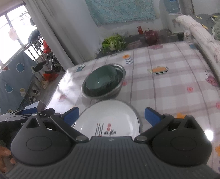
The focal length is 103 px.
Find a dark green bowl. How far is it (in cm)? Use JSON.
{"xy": [101, 79], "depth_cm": 39.6}
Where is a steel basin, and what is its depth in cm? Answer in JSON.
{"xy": [118, 88], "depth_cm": 30.1}
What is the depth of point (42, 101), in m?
1.63
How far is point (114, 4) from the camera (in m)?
1.53
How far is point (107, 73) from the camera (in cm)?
38.7
